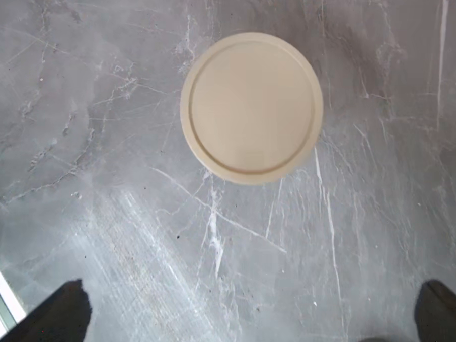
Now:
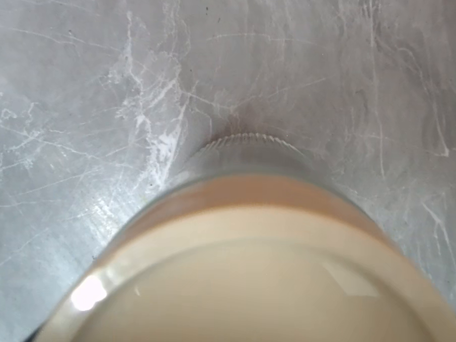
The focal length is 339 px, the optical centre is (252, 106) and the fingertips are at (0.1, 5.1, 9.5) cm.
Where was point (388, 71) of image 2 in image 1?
[333, 49]
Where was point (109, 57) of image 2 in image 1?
[176, 39]
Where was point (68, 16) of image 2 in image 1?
[155, 17]
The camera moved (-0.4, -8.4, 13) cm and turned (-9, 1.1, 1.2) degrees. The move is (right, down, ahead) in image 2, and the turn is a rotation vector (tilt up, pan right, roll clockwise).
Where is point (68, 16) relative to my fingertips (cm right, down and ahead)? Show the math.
Same point in image 1: (155, 17)
Lens distortion: small
Without the rotation = (155, 17) rotated by (9, -1.1, -1.2) degrees = (140, -41)
Shift in x = 140 - 68 = 72 px
Pixels from centre = 140 - 252 = -112 px
Depth = (focal length * move right - pixels from centre * move ahead) / shift = (339 * (-0.4) - (-112) * 13) / 72 = (-135.6 - (-1456)) / 72 = 1320.4 / 72 = 18.3 cm
Right of the camera ~ -9.9 cm
Down from the camera ~ -4.5 cm
From the fingertips = (right, down, depth) - fingertips = (-9.9, -4.5, 18.3) - (0.1, 5.1, 9.5) = (-10.0, -9.6, 8.8) cm
Between the fingers? no
